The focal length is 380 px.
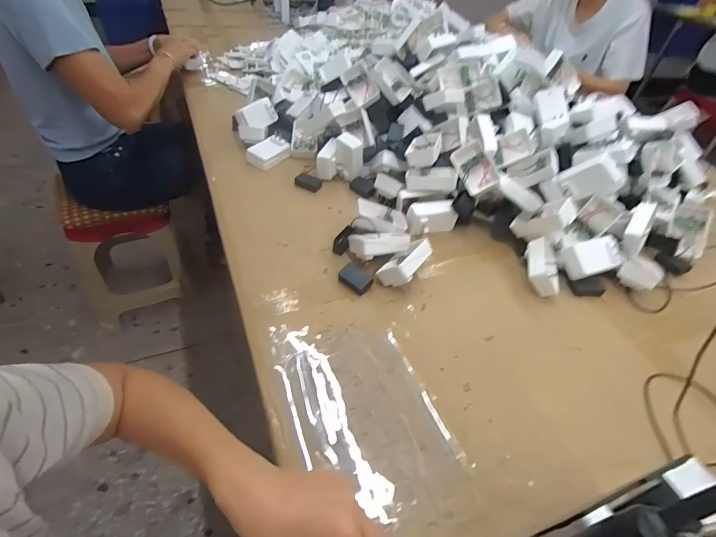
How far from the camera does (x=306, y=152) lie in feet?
2.685

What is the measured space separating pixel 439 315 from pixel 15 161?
78.94 inches

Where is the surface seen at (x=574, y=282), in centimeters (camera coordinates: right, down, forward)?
(35.5, 2.3, 62.6)

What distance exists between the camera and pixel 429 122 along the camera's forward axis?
775 mm

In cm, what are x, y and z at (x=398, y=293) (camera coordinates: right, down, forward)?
(6.1, 3.8, 57.8)

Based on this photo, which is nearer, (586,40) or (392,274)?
(392,274)

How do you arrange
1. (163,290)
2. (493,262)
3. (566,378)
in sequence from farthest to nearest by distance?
(163,290) > (493,262) > (566,378)

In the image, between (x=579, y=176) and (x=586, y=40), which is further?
(x=586, y=40)

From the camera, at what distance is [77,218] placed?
3.456 ft

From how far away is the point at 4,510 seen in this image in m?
0.241

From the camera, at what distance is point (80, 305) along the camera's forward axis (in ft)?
4.506

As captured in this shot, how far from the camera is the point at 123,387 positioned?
1.276ft

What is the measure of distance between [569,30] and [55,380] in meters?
1.789

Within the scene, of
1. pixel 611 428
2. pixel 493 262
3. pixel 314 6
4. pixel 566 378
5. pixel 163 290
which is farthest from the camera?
pixel 314 6

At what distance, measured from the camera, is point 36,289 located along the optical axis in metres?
1.390

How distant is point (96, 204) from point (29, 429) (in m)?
0.990

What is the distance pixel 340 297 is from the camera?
56.3cm

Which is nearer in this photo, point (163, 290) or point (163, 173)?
point (163, 173)

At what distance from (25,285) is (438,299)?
5.285 feet

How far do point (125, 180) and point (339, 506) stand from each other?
3.527 ft

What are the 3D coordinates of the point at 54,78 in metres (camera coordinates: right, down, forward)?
(-0.642, -0.401, 0.808)

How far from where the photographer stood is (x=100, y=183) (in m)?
1.034

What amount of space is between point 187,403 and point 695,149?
3.686 ft
